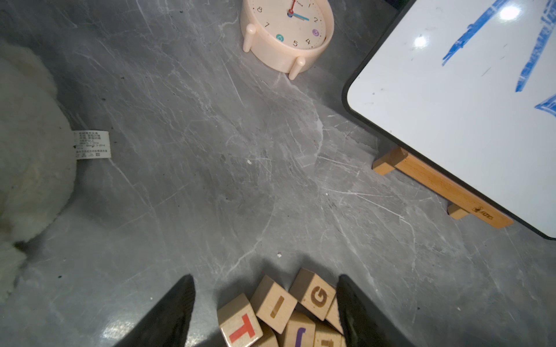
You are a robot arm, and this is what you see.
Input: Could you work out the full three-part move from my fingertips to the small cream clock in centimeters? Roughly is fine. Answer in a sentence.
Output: I'd say 2 cm to the right, 13 cm up and 24 cm forward.
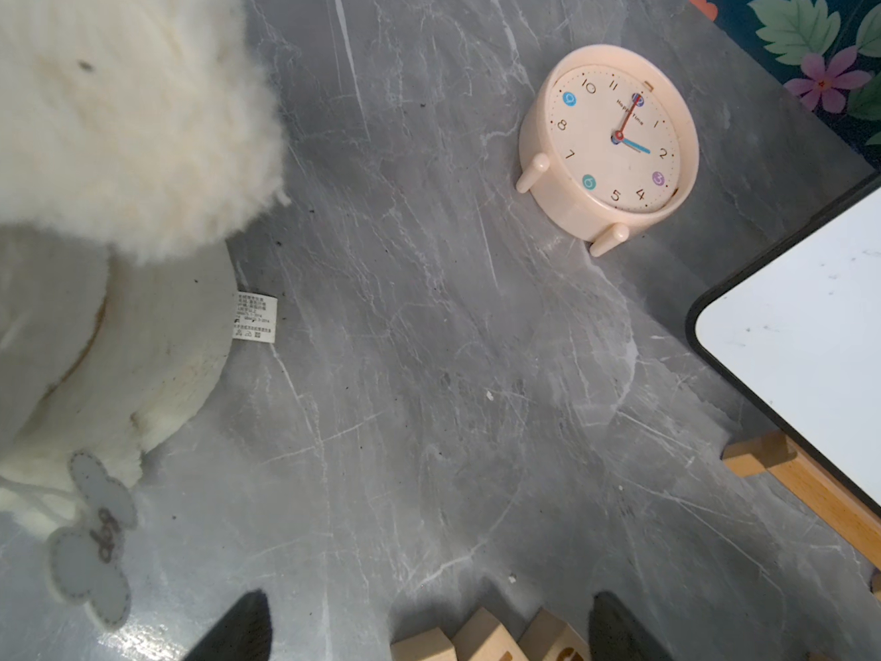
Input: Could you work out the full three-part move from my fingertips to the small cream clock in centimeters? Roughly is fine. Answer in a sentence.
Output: I'd say 12 cm to the right, 7 cm up and 27 cm forward.
